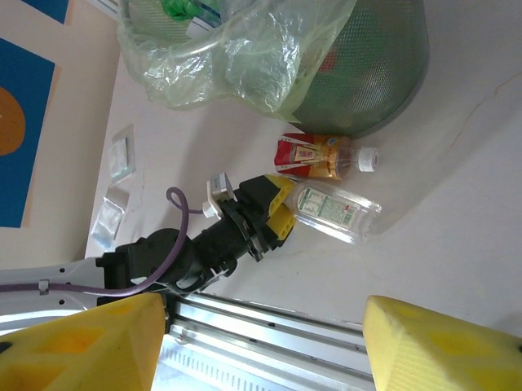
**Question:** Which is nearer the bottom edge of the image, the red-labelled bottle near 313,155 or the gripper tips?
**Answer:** The gripper tips are nearer the bottom of the image than the red-labelled bottle near 313,155.

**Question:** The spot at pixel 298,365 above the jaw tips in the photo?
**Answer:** No.

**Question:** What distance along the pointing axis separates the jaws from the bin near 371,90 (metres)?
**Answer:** Estimated 0.283 m.

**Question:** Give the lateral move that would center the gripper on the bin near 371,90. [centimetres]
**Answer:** About 11.4 cm to the right.

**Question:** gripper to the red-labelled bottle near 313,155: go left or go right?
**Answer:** Should be right.

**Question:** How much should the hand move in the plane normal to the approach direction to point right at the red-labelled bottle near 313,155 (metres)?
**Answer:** Move the gripper 0.064 m to the right and 0.066 m down.

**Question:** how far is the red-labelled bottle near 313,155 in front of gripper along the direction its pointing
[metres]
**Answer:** 0.319 m ahead.

